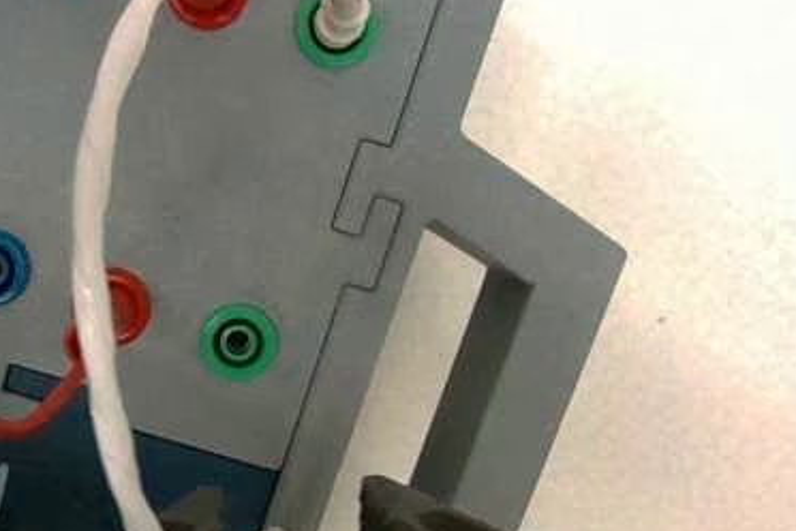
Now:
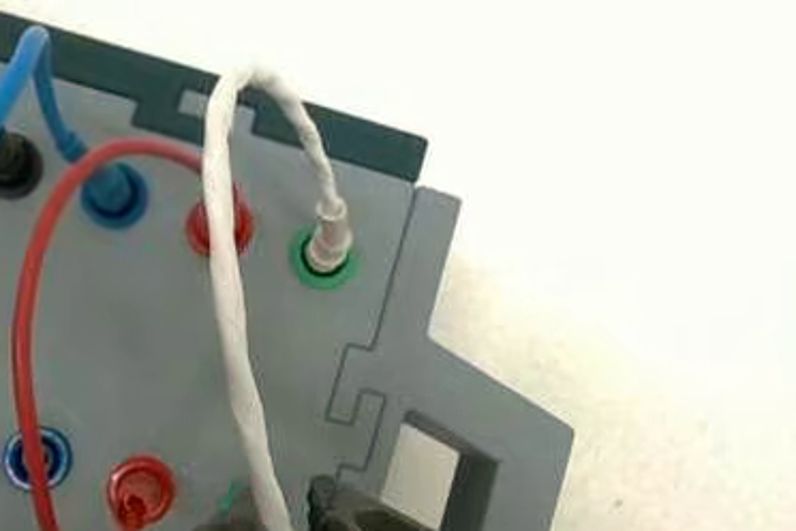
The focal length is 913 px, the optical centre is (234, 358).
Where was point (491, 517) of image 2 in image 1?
[519, 346]
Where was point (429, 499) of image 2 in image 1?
[449, 309]
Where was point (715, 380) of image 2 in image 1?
[793, 183]
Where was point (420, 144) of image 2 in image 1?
out of view
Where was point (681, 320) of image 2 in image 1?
[764, 110]
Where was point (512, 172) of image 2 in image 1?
out of view
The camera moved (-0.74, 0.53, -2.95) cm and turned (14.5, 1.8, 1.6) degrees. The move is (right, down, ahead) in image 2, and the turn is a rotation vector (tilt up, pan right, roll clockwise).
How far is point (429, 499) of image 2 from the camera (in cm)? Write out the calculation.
Same point in image 1: (449, 309)
Lens distortion: small
With the camera's turn undone = (449, 309) rotated by (-14.5, -1.8, -1.6) degrees = (424, 536)
Disparity in y = 536 - 499 = 37 px
Pixels from centre = 536 - 358 = 178 px
Depth = (focal length * move down - pixels from centre * move ahead) / disparity = (913 * 0.53 - 178 * (-2.95)) / 37 = (483.89 - (-525.1)) / 37 = 1008.99 / 37 = 27.3 cm
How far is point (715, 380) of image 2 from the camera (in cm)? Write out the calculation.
Same point in image 1: (793, 183)
Lens distortion: small
With the camera's turn undone = (793, 183) rotated by (-14.5, -1.8, -1.6) degrees = (743, 403)
Disparity in x = 743 - 715 = 28 px
Pixels from centre = 743 - 234 = 509 px
Depth = (focal length * move right - pixels from centre * move ahead) / disparity = (913 * (-0.74) - 509 * (-2.95)) / 28 = (-675.62 - (-1501.55)) / 28 = 825.93 / 28 = 29.5 cm
